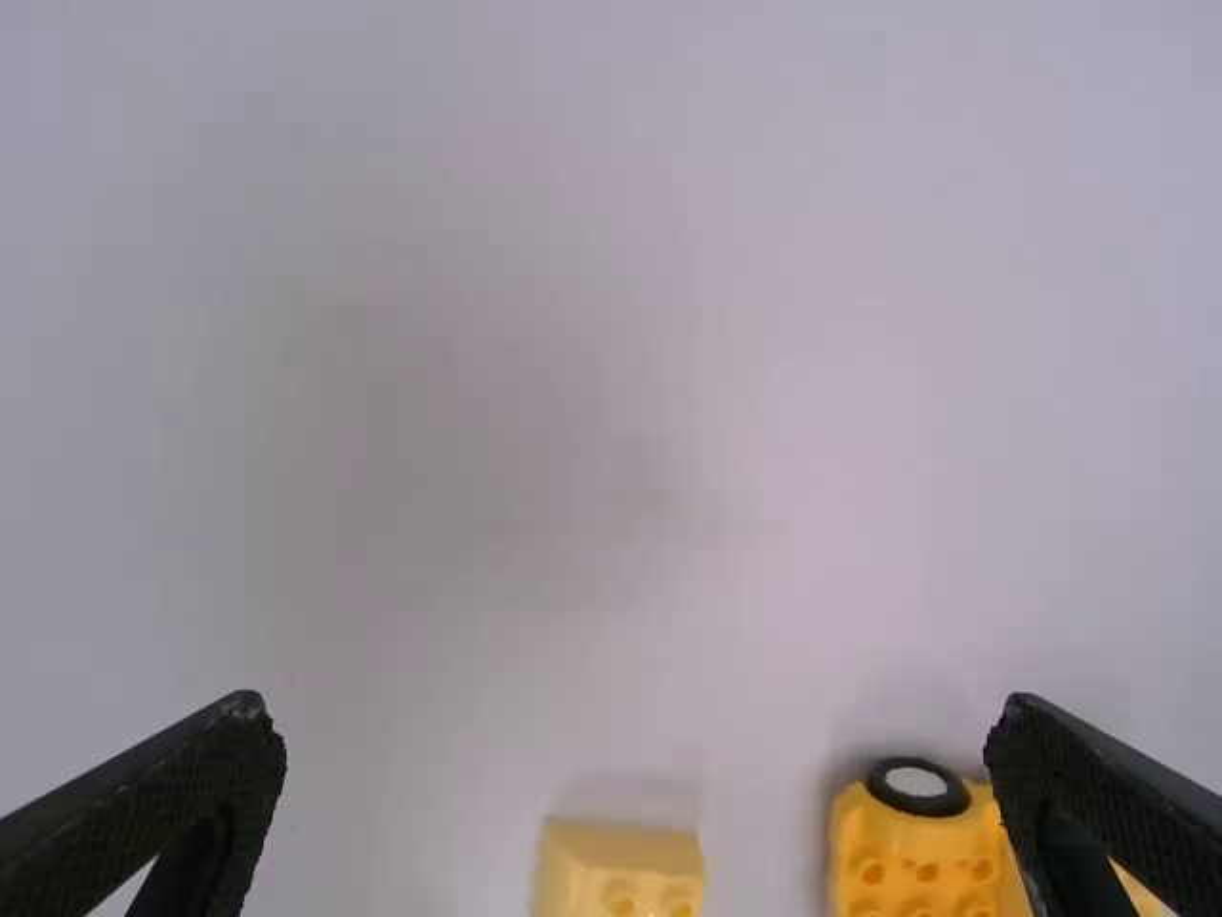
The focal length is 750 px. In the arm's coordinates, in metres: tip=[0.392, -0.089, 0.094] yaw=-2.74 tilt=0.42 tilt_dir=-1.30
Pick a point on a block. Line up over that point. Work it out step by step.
Block: pixel (600, 870)
Spot straight below the gripper: (605, 567)
Gap right in the image ≈ -0.003 m
Gap up in the image ≈ -0.084 m
Image right, in the arm's axes = (cos(yaw), sin(yaw)) = (cos(-2.74), sin(-2.74)) = (-0.920, -0.391)
Image up, in the arm's axes = (-sin(yaw), cos(yaw)) = (0.391, -0.920)
Move = gap right × image right + gap up × image up = -0.003 × (-0.920, -0.391) + (-0.084) × (0.391, -0.920) = (-0.030, 0.078) m
New position = tip + move = (0.392, -0.089) + (-0.030, 0.078) = (0.362, -0.011) m
Distance to move = √((-0.030)² + 0.078²) = 0.084 m
Lined up before the move (within 0.02 m)? 0.084 ≥ 0.02, so no
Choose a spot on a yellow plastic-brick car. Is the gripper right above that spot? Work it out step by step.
Yellow plastic-brick car: pixel (919, 839)
Spot straight below the gripper: (605, 567)
Gap right in the image ≈ 0.084 m
Gap up in the image ≈ -0.073 m
Image right, in the arm's axes = (cos(yaw), sin(yaw)) = (cos(-2.74), sin(-2.74)) = (-0.920, -0.391)
Image up, in the arm's axes = (-sin(yaw), cos(yaw)) = (0.391, -0.920)
Move = gap right × image right + gap up × image up = 0.084 × (-0.920, -0.391) + (-0.073) × (0.391, -0.920) = (-0.106, 0.034) m
New position = tip + move = (0.392, -0.089) + (-0.106, 0.034) = (0.286, -0.055) m
Distance to move = √((-0.106)² + 0.034²) = 0.111 m
Lined up (within 0.02 m)? 0.111 ≥ 0.02, so no
